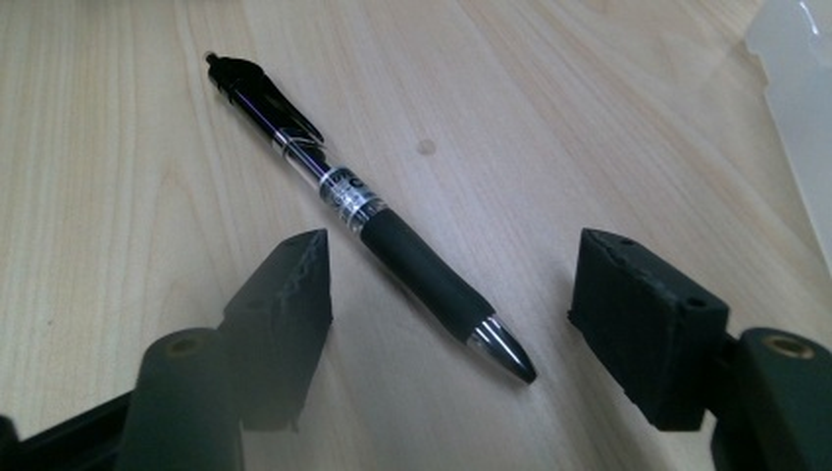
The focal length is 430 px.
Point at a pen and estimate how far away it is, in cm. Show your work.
Location: (367, 216)
Edges: (355, 232), (386, 202)
Apparent size = √((386 − 355)² + (232 − 202)²) = 43 px
Real size ≈ 1.1 cm
Depth = focal length × real size ÷ apparent size = 430 × 1.1 ÷ 43 = 11.0 cm
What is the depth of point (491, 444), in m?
0.09
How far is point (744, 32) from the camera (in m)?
0.15
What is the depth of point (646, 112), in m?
0.14
